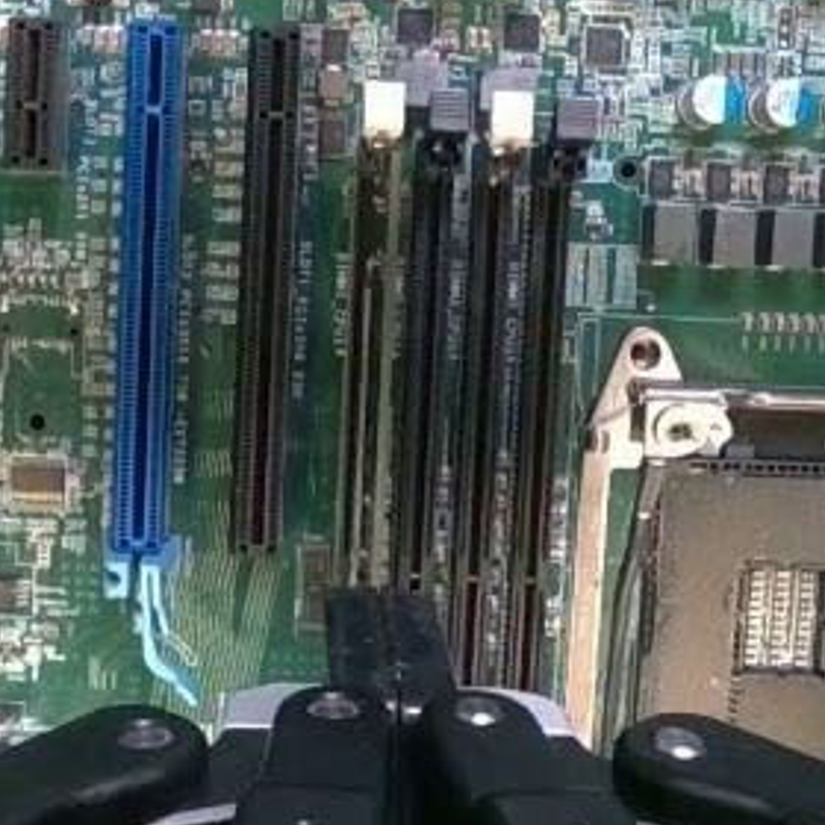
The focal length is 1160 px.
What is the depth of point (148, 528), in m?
0.20
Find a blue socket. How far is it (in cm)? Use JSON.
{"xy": [145, 293], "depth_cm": 19.8}
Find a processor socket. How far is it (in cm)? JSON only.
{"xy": [797, 596], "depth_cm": 20.7}
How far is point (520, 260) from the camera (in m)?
0.20
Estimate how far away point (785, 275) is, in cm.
20.5
